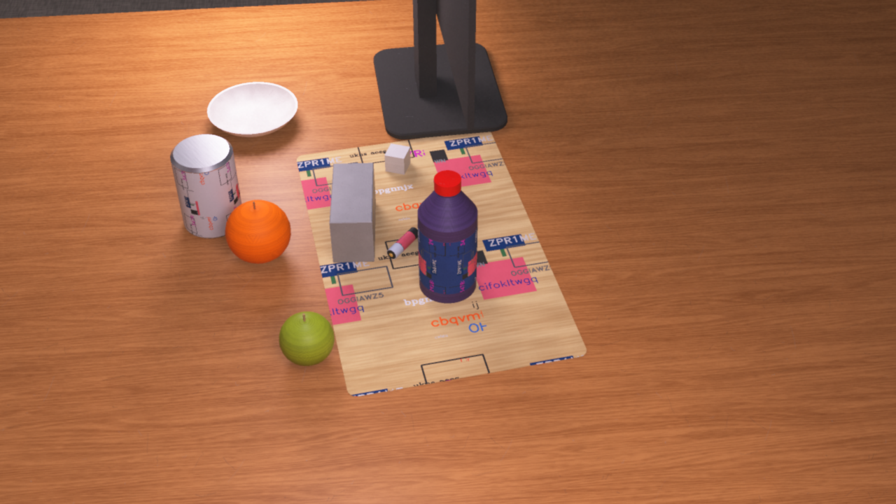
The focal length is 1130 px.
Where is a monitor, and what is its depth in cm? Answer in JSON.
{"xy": [432, 92], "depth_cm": 159.7}
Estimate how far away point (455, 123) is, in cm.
155.6
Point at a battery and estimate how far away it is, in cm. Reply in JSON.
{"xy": [402, 243], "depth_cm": 136.8}
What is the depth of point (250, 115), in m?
1.582
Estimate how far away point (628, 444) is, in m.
1.160
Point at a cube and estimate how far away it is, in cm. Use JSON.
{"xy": [397, 159], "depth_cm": 147.3}
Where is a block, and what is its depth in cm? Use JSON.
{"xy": [353, 213], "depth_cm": 133.1}
